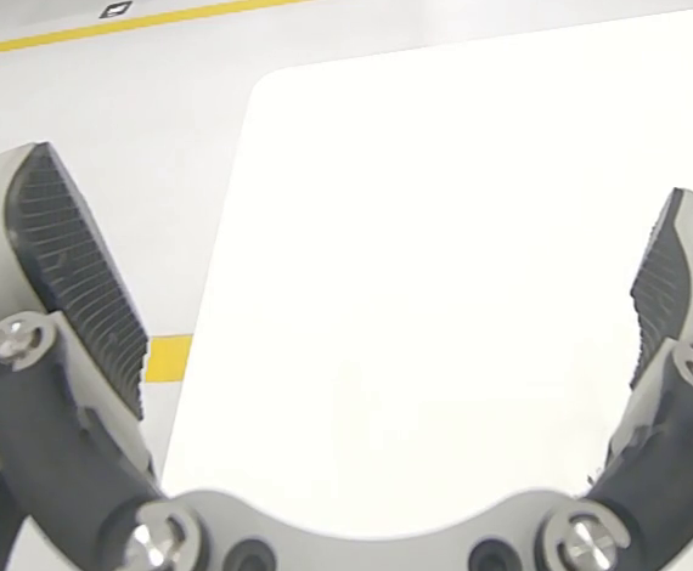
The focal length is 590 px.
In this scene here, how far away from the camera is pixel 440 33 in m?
1.575

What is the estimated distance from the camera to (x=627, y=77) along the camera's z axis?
38.9 centimetres

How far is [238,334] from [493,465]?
154 mm

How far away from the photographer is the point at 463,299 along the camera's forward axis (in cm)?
32.4

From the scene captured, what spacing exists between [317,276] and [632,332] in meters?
0.176

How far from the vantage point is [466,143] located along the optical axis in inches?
15.18

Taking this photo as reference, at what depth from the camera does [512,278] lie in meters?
0.323

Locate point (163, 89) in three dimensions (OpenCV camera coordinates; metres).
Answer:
(-0.544, -0.574, 1.669)

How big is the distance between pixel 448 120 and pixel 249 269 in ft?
0.565

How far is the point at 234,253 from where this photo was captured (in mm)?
378

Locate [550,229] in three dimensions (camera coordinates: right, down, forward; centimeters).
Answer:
(12.0, -3.2, 33.6)

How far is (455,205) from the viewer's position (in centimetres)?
35.9

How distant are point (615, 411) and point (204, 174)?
50.45 inches

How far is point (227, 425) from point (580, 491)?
17.1 cm

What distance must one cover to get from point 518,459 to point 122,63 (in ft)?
6.223

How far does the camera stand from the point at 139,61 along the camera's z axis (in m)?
1.794

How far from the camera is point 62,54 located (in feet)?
6.284

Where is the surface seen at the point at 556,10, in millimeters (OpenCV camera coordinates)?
(606, -784, 1525)
